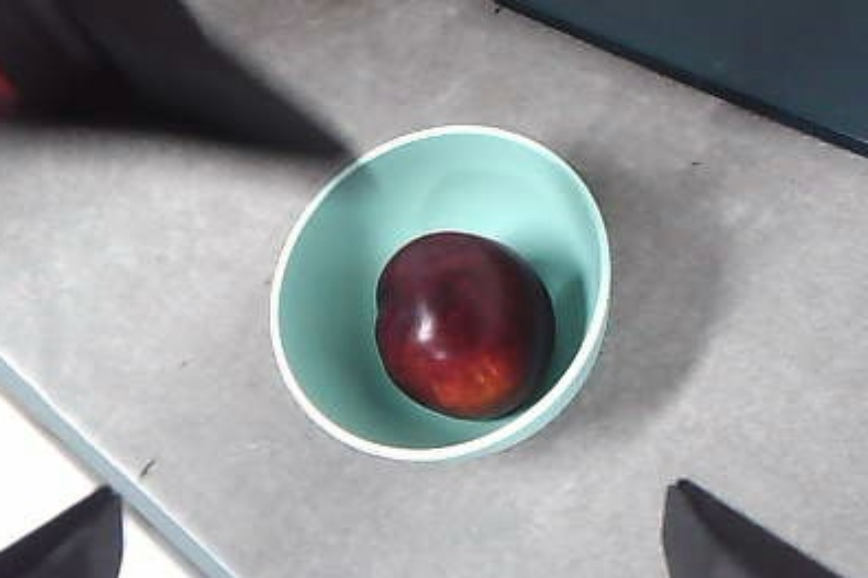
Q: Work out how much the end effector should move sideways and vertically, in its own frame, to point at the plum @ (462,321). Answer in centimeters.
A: 2.2 centimeters right, then 5.5 centimeters down
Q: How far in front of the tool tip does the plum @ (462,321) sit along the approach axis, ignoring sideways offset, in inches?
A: roughly 7.3 inches
